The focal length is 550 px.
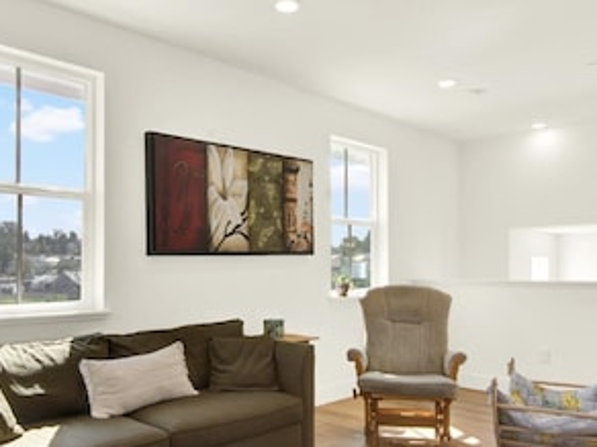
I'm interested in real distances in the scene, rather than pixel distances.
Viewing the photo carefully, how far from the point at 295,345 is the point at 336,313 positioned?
1.62 metres

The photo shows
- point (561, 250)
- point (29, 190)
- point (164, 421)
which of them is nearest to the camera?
point (164, 421)

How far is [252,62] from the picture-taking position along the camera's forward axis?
13.7 feet

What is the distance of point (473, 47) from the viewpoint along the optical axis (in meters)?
3.96

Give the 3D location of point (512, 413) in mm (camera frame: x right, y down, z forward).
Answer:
(1325, 1193, 3343)

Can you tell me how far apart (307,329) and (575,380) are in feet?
8.19

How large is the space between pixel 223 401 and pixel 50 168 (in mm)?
1711

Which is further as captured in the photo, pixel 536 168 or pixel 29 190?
pixel 536 168

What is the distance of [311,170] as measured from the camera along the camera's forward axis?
477 cm

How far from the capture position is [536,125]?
5994 millimetres

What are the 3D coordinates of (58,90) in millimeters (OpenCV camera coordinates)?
(-1451, -784, 3354)

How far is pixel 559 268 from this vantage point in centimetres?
831

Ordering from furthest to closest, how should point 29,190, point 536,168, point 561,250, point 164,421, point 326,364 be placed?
point 561,250, point 536,168, point 326,364, point 29,190, point 164,421

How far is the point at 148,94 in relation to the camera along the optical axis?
3.65 meters

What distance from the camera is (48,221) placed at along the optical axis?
323 cm

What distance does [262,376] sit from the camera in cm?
331

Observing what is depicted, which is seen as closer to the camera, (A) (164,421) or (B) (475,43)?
(A) (164,421)

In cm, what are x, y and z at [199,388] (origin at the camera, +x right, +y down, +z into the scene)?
(-61, 102, 324)

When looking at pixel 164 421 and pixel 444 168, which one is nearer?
pixel 164 421

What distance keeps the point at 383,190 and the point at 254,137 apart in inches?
72.0

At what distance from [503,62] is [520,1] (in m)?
0.96

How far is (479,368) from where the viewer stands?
5.49m

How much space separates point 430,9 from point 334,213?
223 centimetres
